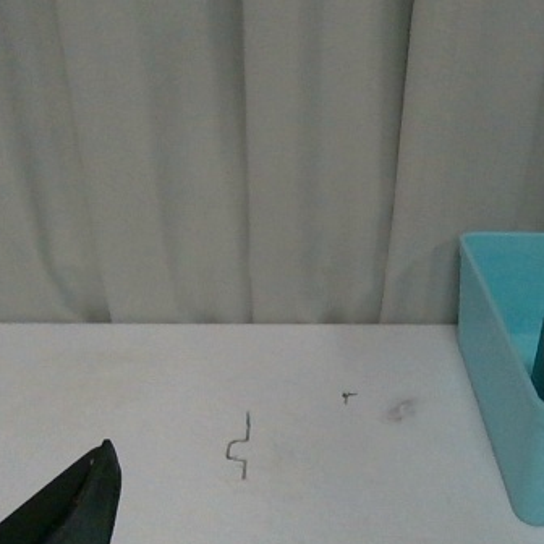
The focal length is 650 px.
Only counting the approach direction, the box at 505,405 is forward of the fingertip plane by 262 mm.
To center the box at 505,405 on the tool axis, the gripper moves 121 mm right and 194 mm down.
